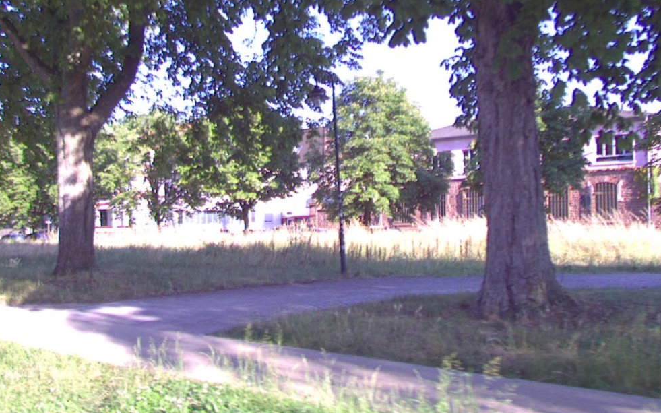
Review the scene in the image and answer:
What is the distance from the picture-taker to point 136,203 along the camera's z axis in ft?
163

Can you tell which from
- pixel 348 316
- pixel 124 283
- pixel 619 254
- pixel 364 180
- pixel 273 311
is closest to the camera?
pixel 348 316

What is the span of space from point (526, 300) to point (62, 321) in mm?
6443

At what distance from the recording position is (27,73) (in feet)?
55.6

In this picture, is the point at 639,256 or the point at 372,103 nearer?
the point at 639,256

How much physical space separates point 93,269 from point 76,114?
10.8ft

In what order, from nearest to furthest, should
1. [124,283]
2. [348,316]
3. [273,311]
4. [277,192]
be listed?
1. [348,316]
2. [273,311]
3. [124,283]
4. [277,192]

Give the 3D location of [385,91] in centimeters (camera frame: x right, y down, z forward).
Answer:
(301, -625, 3822)

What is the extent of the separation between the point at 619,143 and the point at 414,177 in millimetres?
26977

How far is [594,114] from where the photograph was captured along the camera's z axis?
10040 mm

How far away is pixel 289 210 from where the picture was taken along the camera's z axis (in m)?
71.6

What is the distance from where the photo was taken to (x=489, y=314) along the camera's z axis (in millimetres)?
7938

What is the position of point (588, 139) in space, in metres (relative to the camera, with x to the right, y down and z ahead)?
(3.64, -0.91, 9.82)

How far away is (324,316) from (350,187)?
33.3m

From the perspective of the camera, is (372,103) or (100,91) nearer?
(100,91)

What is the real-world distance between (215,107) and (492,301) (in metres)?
10.6

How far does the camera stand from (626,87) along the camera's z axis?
10.4m

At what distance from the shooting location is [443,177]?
4113 centimetres

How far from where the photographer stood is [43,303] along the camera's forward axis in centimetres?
1205

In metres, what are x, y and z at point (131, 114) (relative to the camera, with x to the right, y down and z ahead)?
(-5.47, -2.44, 18.16)

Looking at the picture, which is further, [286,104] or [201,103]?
[201,103]

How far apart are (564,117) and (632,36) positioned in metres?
27.7

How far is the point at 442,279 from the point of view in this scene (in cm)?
1268
